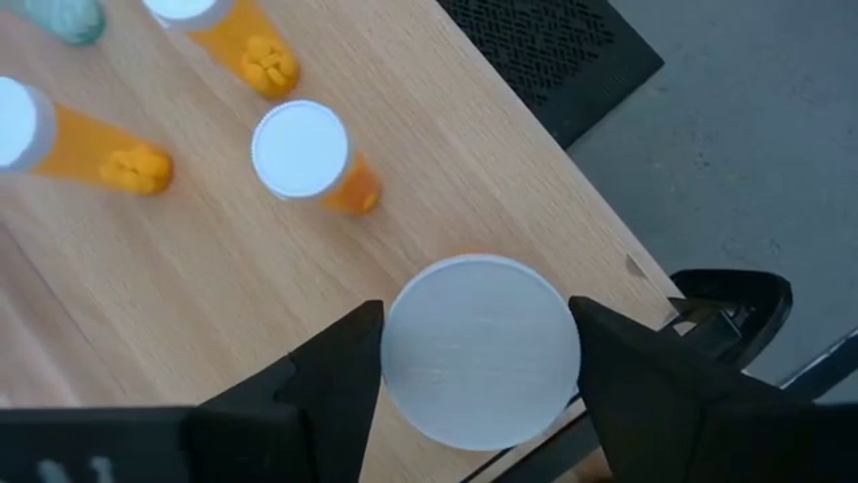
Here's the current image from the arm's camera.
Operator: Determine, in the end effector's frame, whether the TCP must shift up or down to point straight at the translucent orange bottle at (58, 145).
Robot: Up.
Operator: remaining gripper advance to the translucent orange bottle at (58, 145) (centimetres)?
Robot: 3.4 cm.
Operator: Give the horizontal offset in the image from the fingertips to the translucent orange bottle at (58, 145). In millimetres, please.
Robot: Left 123 mm.
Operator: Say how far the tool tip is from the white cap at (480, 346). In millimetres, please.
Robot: 15 mm.
